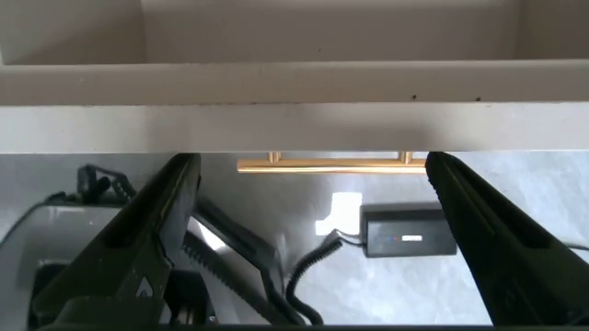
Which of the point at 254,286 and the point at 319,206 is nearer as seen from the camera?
the point at 254,286

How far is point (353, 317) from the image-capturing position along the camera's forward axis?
0.84m

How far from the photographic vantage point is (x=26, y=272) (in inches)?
19.58

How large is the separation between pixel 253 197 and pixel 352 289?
0.38 meters

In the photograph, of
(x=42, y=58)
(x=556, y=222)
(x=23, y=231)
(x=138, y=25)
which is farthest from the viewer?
(x=556, y=222)

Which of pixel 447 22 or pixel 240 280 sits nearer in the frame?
pixel 447 22

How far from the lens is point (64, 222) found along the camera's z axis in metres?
0.50

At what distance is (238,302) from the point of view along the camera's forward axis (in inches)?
20.06

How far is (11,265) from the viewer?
19.46 inches

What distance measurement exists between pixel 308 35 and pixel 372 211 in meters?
0.57

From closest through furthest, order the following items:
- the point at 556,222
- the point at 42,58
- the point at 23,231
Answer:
1. the point at 42,58
2. the point at 23,231
3. the point at 556,222

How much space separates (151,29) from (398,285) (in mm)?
817

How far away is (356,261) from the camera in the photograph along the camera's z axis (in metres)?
0.79

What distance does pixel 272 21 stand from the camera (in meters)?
0.26

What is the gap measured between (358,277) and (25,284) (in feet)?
2.32

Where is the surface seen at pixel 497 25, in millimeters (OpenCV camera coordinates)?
(179, -124, 258)

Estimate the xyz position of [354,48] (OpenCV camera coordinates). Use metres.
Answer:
(0.053, -0.102, 0.257)

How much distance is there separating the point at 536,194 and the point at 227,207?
754 millimetres

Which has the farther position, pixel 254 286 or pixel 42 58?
pixel 254 286

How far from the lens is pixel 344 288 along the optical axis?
2.691ft

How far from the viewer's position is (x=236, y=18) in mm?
258

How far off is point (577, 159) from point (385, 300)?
0.58m

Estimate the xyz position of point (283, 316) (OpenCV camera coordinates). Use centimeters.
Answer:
(-1.7, 27.6, 54.2)
